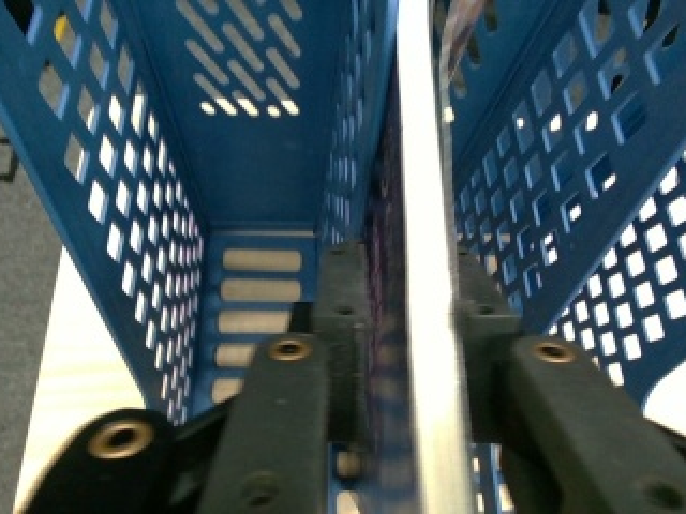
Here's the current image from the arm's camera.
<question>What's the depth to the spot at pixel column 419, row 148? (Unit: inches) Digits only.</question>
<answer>3.1</answer>
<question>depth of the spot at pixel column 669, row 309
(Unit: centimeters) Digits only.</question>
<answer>22.4</answer>
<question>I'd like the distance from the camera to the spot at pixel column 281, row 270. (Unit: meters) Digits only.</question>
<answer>0.349</answer>
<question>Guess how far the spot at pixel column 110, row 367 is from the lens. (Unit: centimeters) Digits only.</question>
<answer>31.4</answer>
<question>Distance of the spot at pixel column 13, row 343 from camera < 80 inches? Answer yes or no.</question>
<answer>Yes</answer>
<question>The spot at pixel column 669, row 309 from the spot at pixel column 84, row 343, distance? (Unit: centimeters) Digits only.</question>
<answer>35.1</answer>
